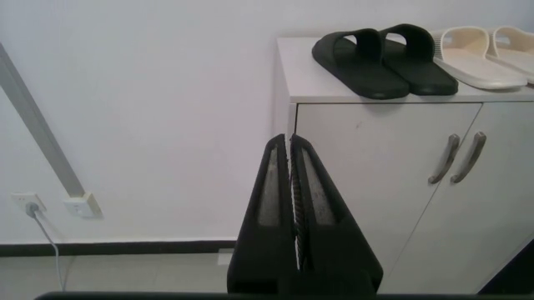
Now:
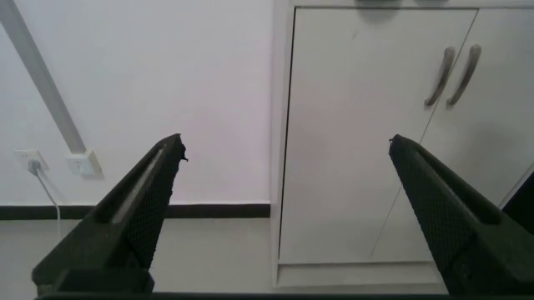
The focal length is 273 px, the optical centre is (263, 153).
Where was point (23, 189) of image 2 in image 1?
[21, 229]
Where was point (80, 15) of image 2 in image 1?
[79, 71]
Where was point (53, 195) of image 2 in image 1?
[51, 234]
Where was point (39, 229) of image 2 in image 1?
[37, 267]
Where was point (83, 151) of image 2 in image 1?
[82, 194]
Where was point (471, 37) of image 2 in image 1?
[475, 126]
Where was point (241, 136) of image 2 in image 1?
[241, 180]
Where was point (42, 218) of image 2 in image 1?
[38, 255]
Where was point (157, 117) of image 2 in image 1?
[156, 164]
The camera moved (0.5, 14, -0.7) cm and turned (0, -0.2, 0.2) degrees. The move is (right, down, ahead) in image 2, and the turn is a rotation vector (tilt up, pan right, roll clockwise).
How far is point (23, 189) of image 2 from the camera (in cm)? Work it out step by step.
Same point in image 1: (21, 229)
Lens distortion: small
With the camera's turn undone = (21, 229) rotated by (0, 0.2, -0.2) degrees = (23, 230)
Disparity in y = 230 − 189 = 41 px
Pixels from centre = 230 − 153 = 77 px
Depth = (focal length × move down − pixels from centre × move ahead) ÷ disparity = (273 × 14 − 77 × (-0.7)) ÷ 41 = (3822 − (-53.9)) ÷ 41 = 3875.9 ÷ 41 = 94.5 cm
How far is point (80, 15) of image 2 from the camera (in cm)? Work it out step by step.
Same point in image 1: (79, 71)
Lens distortion: small
With the camera's turn undone = (79, 71) rotated by (0, 0.2, -0.2) degrees = (80, 72)
Disparity in y = 72 − 15 = 57 px
Pixels from centre = 72 − 153 = -81 px
Depth = (focal length × move down − pixels from centre × move ahead) ÷ disparity = (273 × 14 − (-81) × (-0.7)) ÷ 57 = (3822 − 56.7) ÷ 57 = 3765.3 ÷ 57 = 66.1 cm
